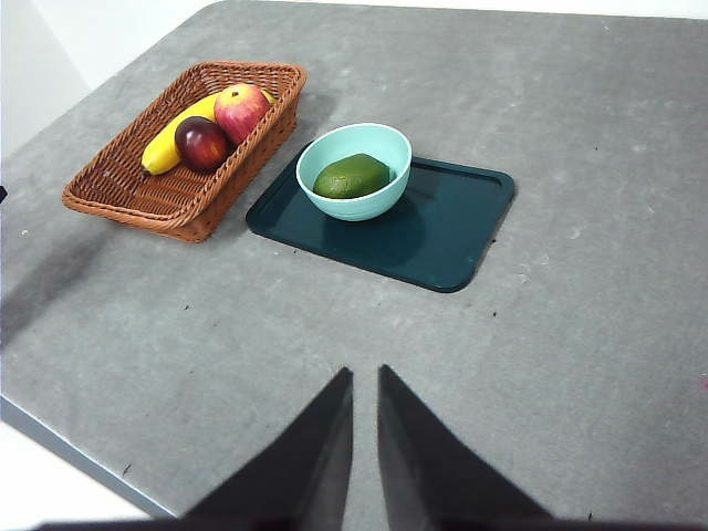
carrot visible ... N
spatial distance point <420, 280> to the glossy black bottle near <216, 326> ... not in the image
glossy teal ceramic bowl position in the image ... <356, 209>
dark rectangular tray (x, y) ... <441, 227>
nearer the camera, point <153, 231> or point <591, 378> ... point <591, 378>
